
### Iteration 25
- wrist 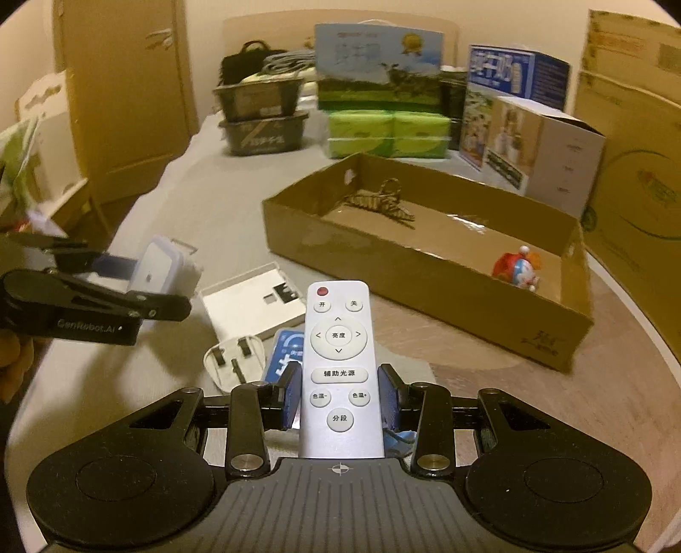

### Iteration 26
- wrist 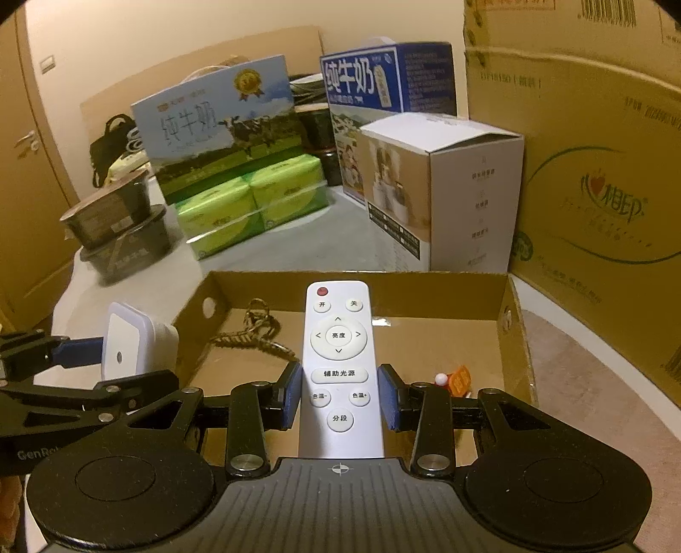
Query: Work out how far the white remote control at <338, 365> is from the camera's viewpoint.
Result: 14 centimetres
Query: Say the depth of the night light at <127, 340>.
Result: 16 centimetres
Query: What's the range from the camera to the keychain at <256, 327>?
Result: 34 centimetres
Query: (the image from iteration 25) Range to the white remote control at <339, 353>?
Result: 15 centimetres
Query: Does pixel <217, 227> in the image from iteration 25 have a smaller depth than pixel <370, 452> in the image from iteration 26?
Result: nope
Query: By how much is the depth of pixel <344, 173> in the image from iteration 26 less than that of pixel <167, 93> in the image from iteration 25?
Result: 77 centimetres
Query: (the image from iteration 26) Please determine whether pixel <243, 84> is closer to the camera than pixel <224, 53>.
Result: yep
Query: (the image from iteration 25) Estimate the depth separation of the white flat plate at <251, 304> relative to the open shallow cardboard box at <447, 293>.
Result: 4 centimetres
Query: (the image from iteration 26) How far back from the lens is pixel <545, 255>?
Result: 31 centimetres
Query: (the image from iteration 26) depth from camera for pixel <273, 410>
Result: 9 centimetres
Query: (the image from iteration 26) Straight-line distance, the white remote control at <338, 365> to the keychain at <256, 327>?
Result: 21 centimetres
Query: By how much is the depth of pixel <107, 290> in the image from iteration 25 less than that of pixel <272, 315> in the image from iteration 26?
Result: 23 centimetres
